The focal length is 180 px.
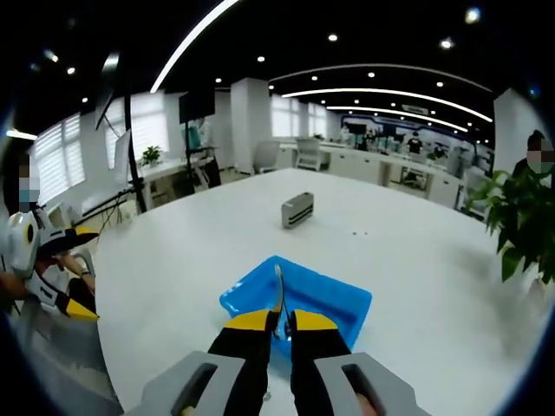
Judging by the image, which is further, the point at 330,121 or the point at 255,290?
the point at 330,121

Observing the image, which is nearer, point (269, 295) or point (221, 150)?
point (269, 295)

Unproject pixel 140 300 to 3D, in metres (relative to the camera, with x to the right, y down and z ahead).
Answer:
(-0.259, 0.147, 0.245)

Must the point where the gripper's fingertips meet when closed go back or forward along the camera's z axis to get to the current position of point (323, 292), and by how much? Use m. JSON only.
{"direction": "forward", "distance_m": 0.129}

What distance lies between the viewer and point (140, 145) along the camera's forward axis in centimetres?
285.5

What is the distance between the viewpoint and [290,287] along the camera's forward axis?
288mm

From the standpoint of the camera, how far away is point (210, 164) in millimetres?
2322

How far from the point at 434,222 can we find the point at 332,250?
17.82 inches

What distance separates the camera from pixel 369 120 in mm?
4640

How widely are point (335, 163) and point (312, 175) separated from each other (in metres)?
1.750

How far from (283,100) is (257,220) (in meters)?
5.521

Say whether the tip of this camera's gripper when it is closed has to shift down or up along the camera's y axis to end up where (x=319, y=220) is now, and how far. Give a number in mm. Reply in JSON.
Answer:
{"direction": "up", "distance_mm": 64}

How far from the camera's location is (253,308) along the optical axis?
0.256 meters

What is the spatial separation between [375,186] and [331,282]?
30.29 inches

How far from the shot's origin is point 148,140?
117.18 inches

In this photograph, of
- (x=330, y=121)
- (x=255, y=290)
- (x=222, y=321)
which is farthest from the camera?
(x=330, y=121)

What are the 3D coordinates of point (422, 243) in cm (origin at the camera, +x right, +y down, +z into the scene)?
(38.7, 6.1, 38.5)

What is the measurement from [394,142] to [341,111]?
85.94 inches

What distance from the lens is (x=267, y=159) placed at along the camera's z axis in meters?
2.316

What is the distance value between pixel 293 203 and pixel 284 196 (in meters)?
0.248

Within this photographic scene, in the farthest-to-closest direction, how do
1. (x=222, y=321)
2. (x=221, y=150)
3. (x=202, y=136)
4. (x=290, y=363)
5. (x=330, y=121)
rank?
(x=330, y=121)
(x=221, y=150)
(x=202, y=136)
(x=222, y=321)
(x=290, y=363)

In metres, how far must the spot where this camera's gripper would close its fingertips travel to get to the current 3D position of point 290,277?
0.160

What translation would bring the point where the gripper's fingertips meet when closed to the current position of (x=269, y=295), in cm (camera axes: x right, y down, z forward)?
(-2.1, 5.9, 15.4)

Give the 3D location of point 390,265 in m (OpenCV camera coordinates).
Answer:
(0.234, 0.094, 0.330)

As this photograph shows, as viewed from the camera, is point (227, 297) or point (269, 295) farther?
point (269, 295)

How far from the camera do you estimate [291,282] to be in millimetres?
284

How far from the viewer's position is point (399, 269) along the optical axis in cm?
31.5
